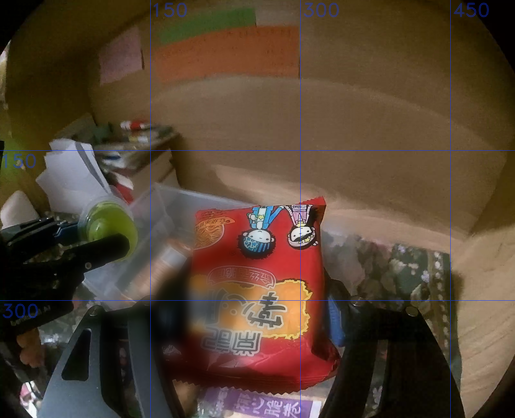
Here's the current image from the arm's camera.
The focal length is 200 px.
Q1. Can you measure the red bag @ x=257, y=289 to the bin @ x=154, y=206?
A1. About 214 mm apart.

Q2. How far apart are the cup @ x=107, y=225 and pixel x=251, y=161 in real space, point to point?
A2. 198 mm

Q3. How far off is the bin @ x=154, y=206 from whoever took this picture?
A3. 245 mm from the camera.

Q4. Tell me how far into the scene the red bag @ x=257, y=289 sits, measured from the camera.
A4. About 85 mm from the camera.

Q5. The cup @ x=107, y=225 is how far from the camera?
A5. Close to 128 mm.

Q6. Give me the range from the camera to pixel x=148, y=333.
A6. The camera is 54 mm from pixel x=148, y=333.

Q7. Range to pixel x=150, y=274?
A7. Roughly 194 mm.

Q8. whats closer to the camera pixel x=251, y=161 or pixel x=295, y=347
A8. Looks like pixel x=295, y=347.

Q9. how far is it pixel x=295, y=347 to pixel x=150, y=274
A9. 184 mm or so.

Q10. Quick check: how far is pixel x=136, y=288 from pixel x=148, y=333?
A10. Just about 161 mm.

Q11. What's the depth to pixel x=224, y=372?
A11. Close to 62 mm.

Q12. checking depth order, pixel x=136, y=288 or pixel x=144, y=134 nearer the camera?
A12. That would be pixel x=136, y=288.

